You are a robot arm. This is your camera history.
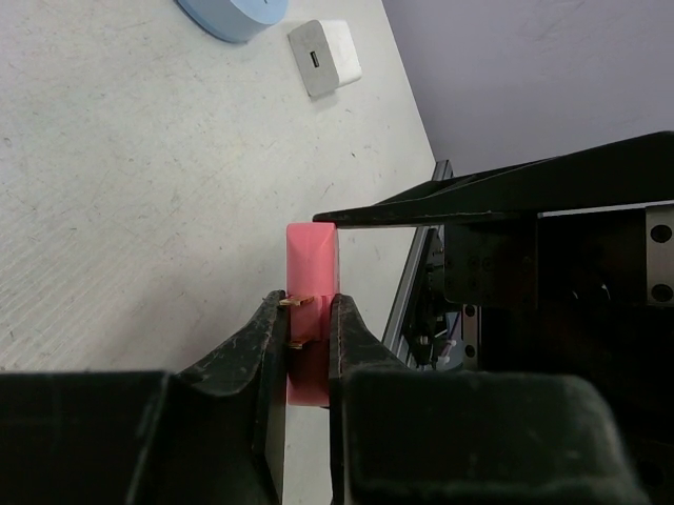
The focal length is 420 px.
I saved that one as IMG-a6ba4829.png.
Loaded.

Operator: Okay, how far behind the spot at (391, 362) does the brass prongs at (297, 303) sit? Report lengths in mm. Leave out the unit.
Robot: 44
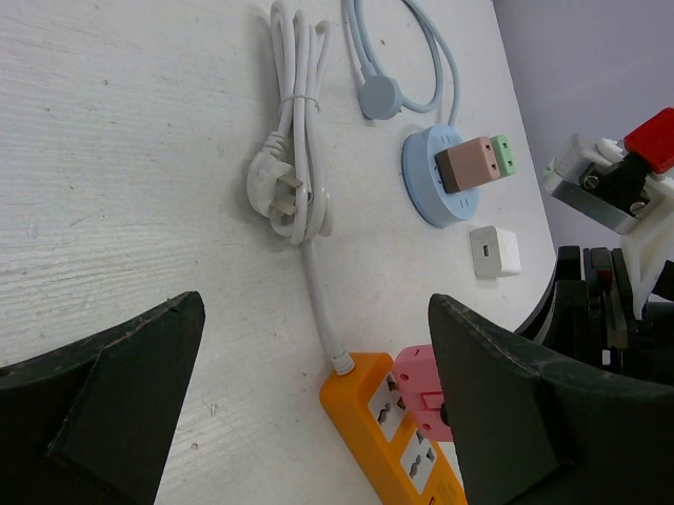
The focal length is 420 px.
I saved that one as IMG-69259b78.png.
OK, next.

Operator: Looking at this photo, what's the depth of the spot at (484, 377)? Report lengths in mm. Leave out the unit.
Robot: 95
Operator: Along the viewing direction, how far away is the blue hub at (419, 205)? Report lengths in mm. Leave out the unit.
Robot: 398
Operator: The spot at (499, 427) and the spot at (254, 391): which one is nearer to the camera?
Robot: spot at (499, 427)
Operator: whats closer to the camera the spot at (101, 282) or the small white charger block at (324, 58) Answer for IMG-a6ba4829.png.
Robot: spot at (101, 282)
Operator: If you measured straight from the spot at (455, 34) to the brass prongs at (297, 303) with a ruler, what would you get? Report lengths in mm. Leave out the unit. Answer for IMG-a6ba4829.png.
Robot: 613
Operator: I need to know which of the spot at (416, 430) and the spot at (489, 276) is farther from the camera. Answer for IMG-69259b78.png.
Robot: spot at (489, 276)
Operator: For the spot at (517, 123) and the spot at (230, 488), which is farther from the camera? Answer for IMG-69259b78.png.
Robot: spot at (517, 123)
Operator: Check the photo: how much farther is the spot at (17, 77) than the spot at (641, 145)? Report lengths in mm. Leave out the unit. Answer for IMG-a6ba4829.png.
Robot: 31
